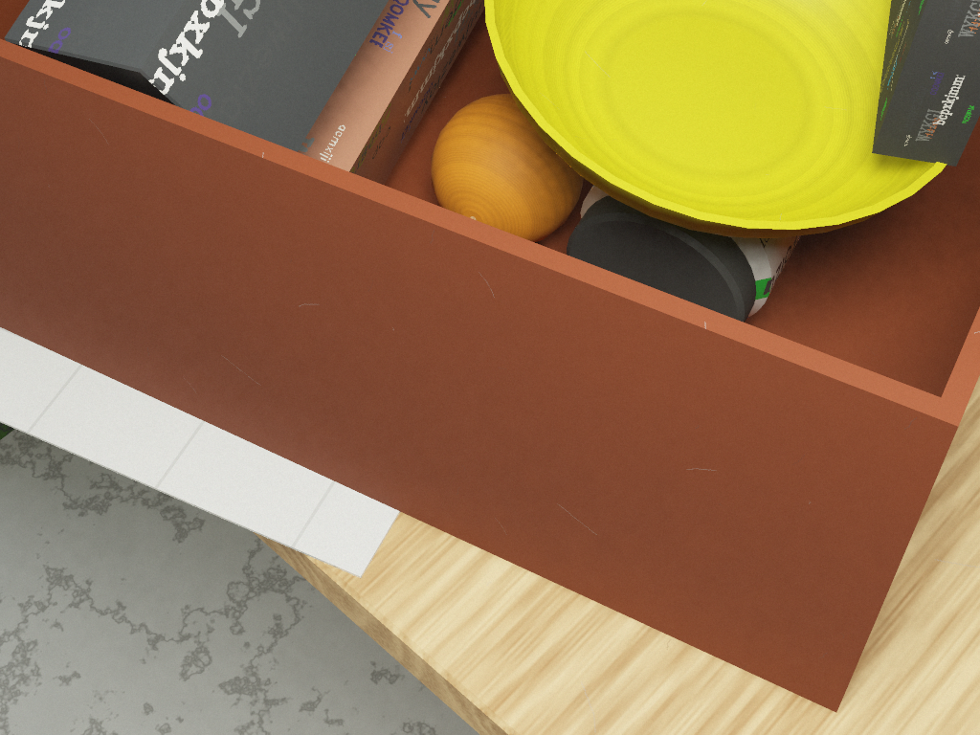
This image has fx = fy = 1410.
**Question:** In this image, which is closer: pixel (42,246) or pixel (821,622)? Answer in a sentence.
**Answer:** When pixel (42,246) and pixel (821,622) are compared by distance to the camera, the closer is pixel (821,622).

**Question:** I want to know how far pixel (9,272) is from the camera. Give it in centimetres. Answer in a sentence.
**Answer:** The picture puts pixel (9,272) at a depth of 52.4 centimetres.

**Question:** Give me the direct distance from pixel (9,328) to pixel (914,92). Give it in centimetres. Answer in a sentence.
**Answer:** Taking depth into account, pixel (9,328) and pixel (914,92) are 35.7 centimetres apart.

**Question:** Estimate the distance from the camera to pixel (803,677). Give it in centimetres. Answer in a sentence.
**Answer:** The camera is separated from pixel (803,677) by 45.5 centimetres.

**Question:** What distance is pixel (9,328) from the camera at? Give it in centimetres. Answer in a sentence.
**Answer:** Judging by eye, pixel (9,328) is 56.6 centimetres from the camera.

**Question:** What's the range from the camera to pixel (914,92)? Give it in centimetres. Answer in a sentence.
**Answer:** The camera's distance to pixel (914,92) comes out to 43.0 centimetres.

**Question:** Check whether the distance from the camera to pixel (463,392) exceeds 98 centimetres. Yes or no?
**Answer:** No

